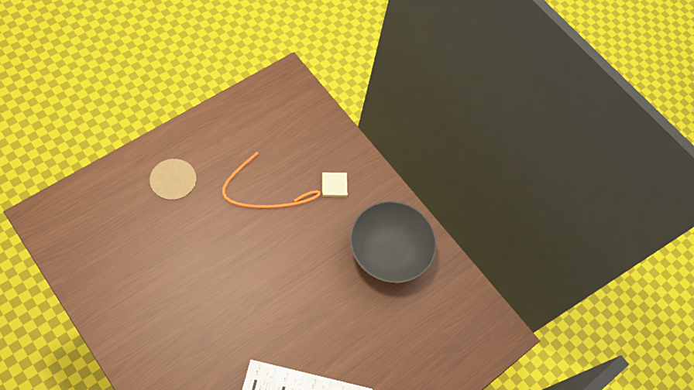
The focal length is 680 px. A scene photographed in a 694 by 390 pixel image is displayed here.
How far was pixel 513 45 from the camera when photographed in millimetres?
1423

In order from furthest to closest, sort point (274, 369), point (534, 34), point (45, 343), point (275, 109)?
point (45, 343) → point (275, 109) → point (534, 34) → point (274, 369)

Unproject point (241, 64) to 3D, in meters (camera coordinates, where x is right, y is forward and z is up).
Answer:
(-0.380, 2.442, 0.469)

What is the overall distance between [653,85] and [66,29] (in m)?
2.19

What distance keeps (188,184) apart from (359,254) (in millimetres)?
386

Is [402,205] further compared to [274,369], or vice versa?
[402,205]

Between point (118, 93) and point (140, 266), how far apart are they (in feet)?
3.86

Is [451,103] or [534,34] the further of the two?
[451,103]

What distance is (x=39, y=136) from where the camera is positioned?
2.24m

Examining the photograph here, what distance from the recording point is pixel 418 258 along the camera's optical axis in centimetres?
139.1

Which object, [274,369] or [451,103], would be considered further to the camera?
[451,103]

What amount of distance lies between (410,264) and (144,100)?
4.399ft

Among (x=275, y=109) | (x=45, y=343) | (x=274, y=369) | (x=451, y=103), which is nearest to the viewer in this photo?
(x=274, y=369)

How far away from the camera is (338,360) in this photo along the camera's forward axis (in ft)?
4.28

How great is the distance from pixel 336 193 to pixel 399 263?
19.9 cm

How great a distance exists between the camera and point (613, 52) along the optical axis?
2.65 metres

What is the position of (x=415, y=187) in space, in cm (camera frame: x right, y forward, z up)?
(21.9, 217.3, 2.4)

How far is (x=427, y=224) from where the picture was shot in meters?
1.39

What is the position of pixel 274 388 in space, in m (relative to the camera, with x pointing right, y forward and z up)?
(-0.133, 1.251, -0.356)

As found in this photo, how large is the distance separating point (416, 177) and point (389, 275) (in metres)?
0.80

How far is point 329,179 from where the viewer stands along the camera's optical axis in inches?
57.16

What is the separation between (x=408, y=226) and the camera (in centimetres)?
142.0

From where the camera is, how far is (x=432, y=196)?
6.920 ft
